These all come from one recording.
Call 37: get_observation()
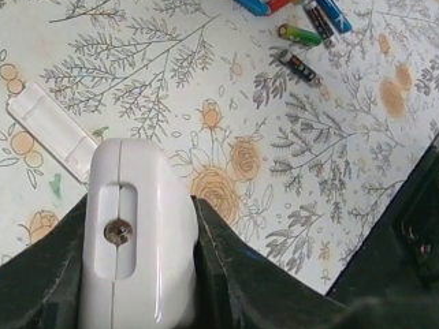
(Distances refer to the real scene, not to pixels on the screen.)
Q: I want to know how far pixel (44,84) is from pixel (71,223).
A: Around 173 millimeters
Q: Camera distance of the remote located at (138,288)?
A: Around 90 millimeters
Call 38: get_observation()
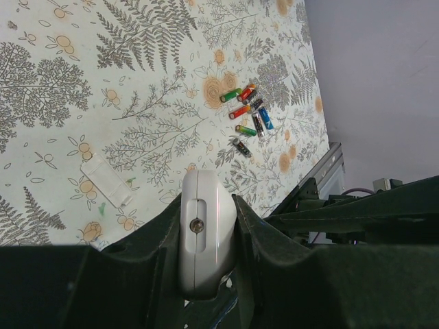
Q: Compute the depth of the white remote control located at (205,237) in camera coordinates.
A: Around 93 millimeters
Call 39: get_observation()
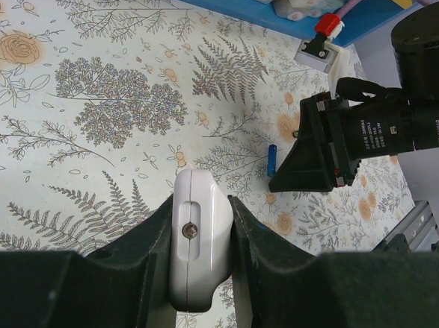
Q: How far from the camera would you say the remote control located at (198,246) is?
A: Around 94 millimeters
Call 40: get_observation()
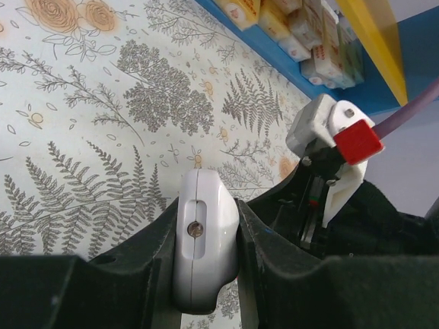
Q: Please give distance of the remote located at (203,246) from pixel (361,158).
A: Around 117 millimeters
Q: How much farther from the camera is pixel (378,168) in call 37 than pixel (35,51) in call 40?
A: 260 millimeters
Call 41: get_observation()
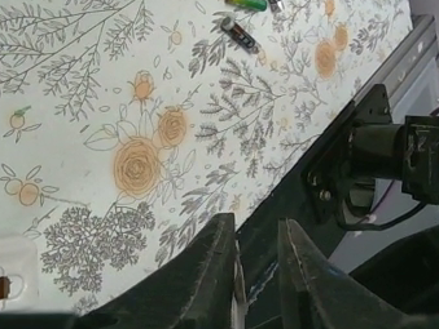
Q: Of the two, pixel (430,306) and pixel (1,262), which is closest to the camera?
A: Pixel (430,306)
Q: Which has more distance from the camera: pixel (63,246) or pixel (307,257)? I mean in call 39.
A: Pixel (63,246)
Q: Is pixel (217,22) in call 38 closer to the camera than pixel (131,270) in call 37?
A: Nope
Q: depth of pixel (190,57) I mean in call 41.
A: Around 381 millimeters
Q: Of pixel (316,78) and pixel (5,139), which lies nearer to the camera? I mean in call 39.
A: Pixel (5,139)
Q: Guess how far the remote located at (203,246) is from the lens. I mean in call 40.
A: Around 93 millimeters
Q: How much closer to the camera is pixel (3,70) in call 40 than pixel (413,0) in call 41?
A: 516 millimeters
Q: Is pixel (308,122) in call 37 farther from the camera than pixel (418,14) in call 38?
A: Nope
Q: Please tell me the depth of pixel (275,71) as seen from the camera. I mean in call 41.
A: Around 459 millimeters
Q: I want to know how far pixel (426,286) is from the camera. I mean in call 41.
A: Around 174 millimeters
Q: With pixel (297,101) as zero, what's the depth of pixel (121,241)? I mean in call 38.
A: Around -483 millimeters
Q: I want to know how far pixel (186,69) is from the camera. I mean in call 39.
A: Around 340 millimeters
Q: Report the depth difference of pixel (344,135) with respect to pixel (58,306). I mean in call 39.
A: Around 262 millimeters
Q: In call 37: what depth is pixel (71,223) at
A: Around 115 millimeters
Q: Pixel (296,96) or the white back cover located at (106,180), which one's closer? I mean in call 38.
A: The white back cover located at (106,180)
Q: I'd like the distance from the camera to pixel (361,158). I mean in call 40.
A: Around 168 millimeters
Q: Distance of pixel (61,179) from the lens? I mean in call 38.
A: Around 237 millimeters
